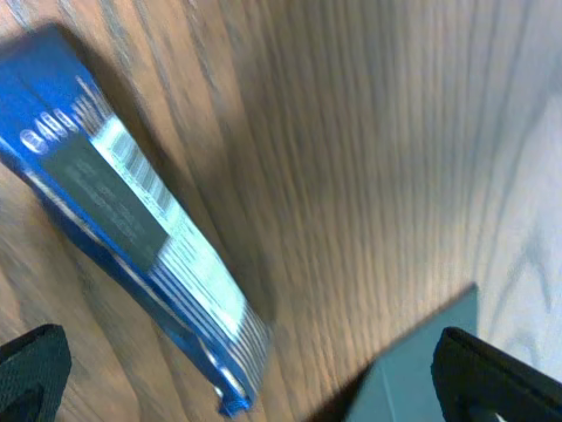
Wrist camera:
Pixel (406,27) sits 14 cm from the camera.
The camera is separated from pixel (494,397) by 8 cm.
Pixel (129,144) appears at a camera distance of 9 cm.
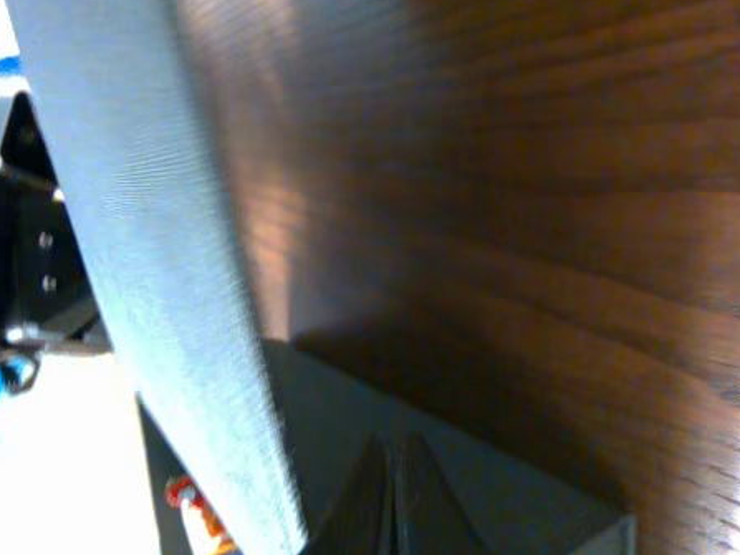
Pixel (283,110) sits 25 cm from the camera.
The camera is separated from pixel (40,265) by 25 cm.
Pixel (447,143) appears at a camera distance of 17 cm.
